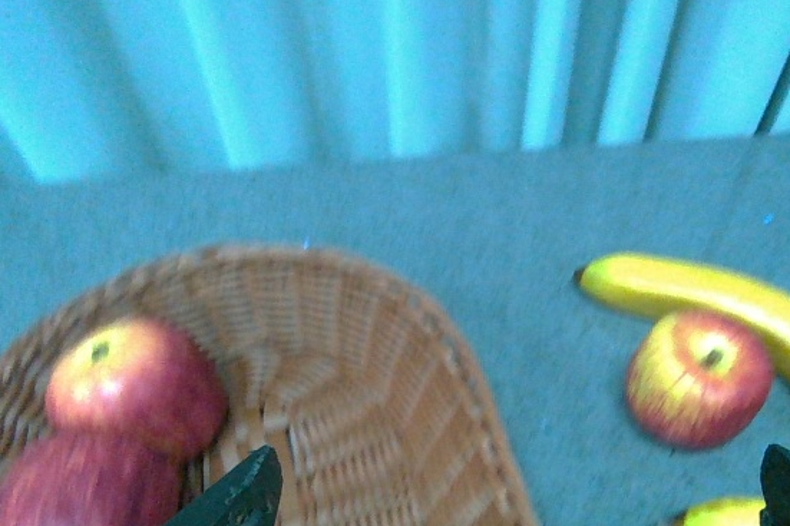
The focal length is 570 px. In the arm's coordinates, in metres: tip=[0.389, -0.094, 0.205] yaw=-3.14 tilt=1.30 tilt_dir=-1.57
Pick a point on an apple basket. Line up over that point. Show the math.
Apple basket: at (349, 373)
Spot straight below the gripper: below the image
Gap right in the image ≈ -0.067 m
Gap up in the image ≈ 0.157 m
Image right, in the arm's axes = (cos(yaw), sin(yaw)) = (cos(-3.14), sin(-3.14)) = (-1.000, -0.002)
Image up, in the arm's axes = (-sin(yaw), cos(yaw)) = (0.002, -1.000)
Move = gap right · image right + gap up · image up = -0.067 · (-1.000, -0.002) + 0.157 · (0.002, -1.000) = (0.067, -0.157) m
New position = tip + move = (0.389, -0.094) + (0.067, -0.157) = (0.456, -0.251) m
Distance to move = √(0.067² + (-0.157)²) = 0.171 m
Lined up to begin with (within 0.02 m)? 0.171 ≥ 0.02, so no
